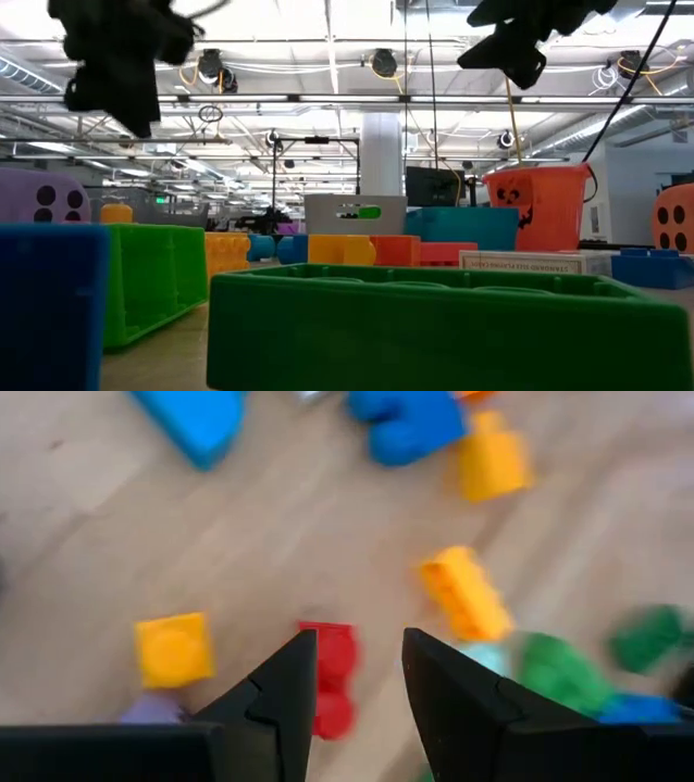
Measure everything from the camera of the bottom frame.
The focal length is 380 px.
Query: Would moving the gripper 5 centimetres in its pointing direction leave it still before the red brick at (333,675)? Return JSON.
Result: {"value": true}
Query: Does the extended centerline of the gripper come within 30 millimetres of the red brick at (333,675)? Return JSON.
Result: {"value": false}
